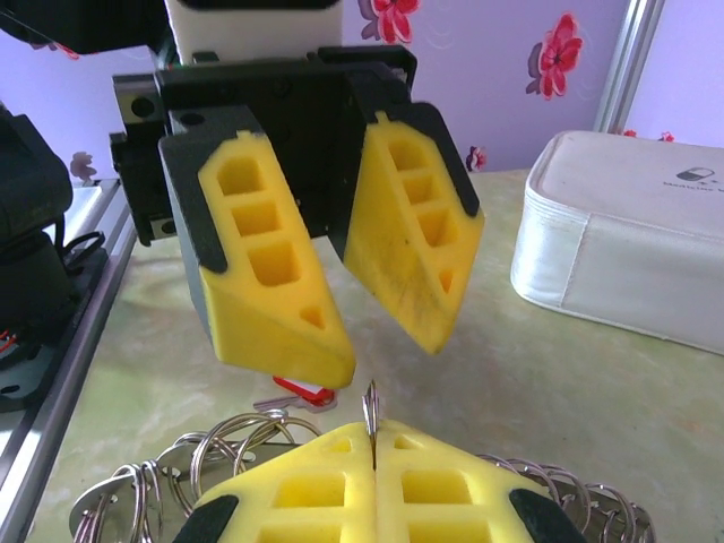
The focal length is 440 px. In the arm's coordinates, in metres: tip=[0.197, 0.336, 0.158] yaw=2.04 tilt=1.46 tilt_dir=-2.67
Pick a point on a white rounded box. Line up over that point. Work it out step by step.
White rounded box: pixel (628, 250)
Where the gripper would land: below the picture
Gap right in the picture ≈ 0.189 m
Gap up in the picture ≈ 0.219 m
Picture right, in the arm's axes = (cos(yaw), sin(yaw)) = (cos(2.04), sin(2.04)) = (-0.452, 0.892)
Picture up, in the arm's axes = (-sin(yaw), cos(yaw)) = (-0.892, -0.452)
Move = gap right * picture right + gap up * picture up = 0.189 * (-0.452, 0.892) + 0.219 * (-0.892, -0.452) = (-0.281, 0.070) m
New position = tip + move = (0.197, 0.336) + (-0.281, 0.070) = (-0.084, 0.406) m
Length of the move = sqrt((-0.281)^2 + 0.070^2) = 0.290 m
Lined up already (within 0.02 m)? 0.290 >= 0.02, so no
